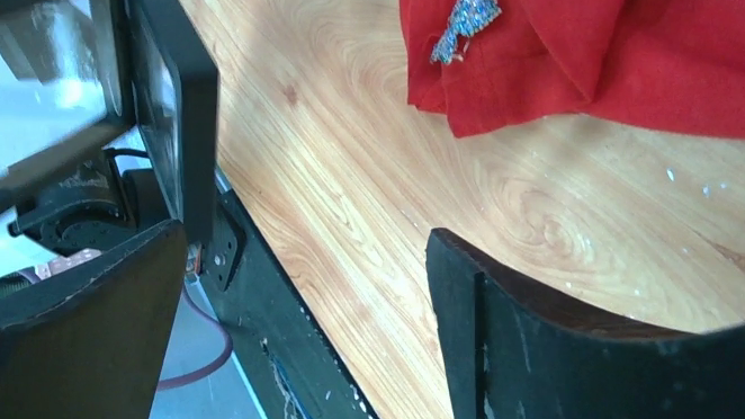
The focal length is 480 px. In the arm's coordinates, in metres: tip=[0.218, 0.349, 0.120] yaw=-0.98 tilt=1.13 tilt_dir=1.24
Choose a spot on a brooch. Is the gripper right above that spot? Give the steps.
Brooch: pixel (476, 10)
Spot straight below the gripper: (501, 203)
Gap right in the image ≈ 0.007 m (as if seen from straight overhead; perspective puts the point's pixel left of the landing spot)
Gap up in the image ≈ 0.077 m
Image right, in the arm's axes = (cos(yaw), sin(yaw)) = (cos(-0.98), sin(-0.98)) = (0.557, -0.830)
Image up, in the arm's axes = (-sin(yaw), cos(yaw)) = (0.830, 0.557)
Move = gap right × image right + gap up × image up = 0.007 × (0.557, -0.830) + 0.077 × (0.830, 0.557) = (0.068, 0.037) m
Target = tip + move = (0.218, 0.349) + (0.068, 0.037) = (0.286, 0.386) m
Distance to move = √(0.068² + 0.037²) = 0.077 m
Lined up (within 0.02 m)? 0.077 ≥ 0.02, so no
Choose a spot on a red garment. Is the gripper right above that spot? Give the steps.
Red garment: pixel (645, 35)
Spot straight below the gripper: (501, 203)
Gap right in the image ≈ 0.060 m
Gap up in the image ≈ 0.059 m
Image right, in the arm's axes = (cos(yaw), sin(yaw)) = (cos(-0.98), sin(-0.98)) = (0.557, -0.830)
Image up, in the arm's axes = (-sin(yaw), cos(yaw)) = (0.830, 0.557)
Move = gap right × image right + gap up × image up = 0.060 × (0.557, -0.830) + 0.059 × (0.830, 0.557) = (0.082, -0.017) m
Target = tip + move = (0.218, 0.349) + (0.082, -0.017) = (0.300, 0.332) m
Distance to move = √(0.082² + (-0.017)²) = 0.084 m
Lined up (within 0.02 m)? 0.084 ≥ 0.02, so no
